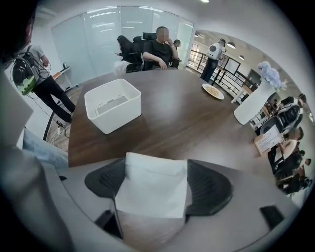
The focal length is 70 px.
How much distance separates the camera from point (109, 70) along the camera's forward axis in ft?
7.17

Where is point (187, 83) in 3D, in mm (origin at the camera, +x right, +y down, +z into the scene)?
(186, -244, 390)

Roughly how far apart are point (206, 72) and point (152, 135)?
2692 mm

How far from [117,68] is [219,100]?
220.5 cm

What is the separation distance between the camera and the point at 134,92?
0.19 metres

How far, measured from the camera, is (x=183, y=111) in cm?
25.2

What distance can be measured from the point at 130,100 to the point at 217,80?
13.860 ft

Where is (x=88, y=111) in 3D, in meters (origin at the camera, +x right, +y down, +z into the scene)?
(-0.149, -0.029, 0.130)

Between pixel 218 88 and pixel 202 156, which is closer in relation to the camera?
pixel 202 156

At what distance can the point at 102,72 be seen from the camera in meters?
2.13

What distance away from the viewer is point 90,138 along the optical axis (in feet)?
0.55

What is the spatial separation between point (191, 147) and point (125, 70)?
2.27m

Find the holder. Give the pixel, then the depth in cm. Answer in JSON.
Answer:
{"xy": [114, 104], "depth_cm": 23.5}

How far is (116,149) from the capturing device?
16.2 centimetres

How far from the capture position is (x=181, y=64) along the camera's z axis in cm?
320.5

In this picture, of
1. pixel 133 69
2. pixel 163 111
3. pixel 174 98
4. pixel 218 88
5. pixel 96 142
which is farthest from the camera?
pixel 218 88

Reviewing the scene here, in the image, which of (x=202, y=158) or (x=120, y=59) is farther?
(x=120, y=59)

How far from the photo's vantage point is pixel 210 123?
23.3 centimetres
